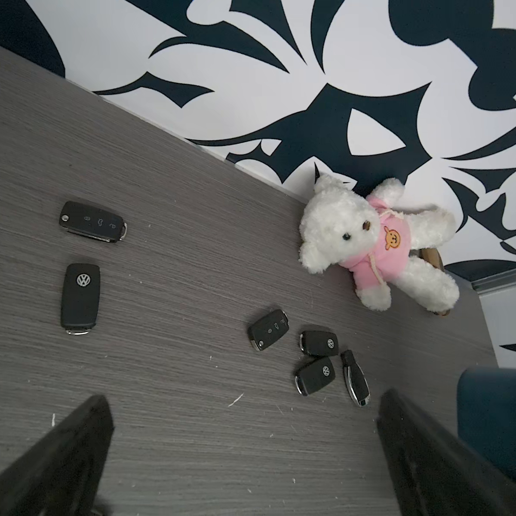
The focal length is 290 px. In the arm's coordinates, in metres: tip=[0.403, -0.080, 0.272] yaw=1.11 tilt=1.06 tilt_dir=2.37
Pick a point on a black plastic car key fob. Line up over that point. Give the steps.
Black plastic car key fob: at (316, 373)
Going straight down, the gripper lands at: (118, 419)
Gap right in the picture ≈ 0.252 m
Gap up in the picture ≈ 0.055 m
Picture right, in the arm's axes = (cos(yaw), sin(yaw)) = (cos(1.11), sin(1.11)) = (0.445, 0.896)
Picture up, in the arm's axes = (-sin(yaw), cos(yaw)) = (-0.896, 0.445)
Move = gap right × picture right + gap up × picture up = 0.252 × (0.445, 0.896) + 0.055 × (-0.896, 0.445) = (0.063, 0.250) m
Goal = tip + move = (0.403, -0.080) + (0.063, 0.250) = (0.466, 0.170) m
Length of the move = √(0.063² + 0.250²) = 0.258 m
Lined up to begin with (within 0.02 m)? 0.258 ≥ 0.02, so no
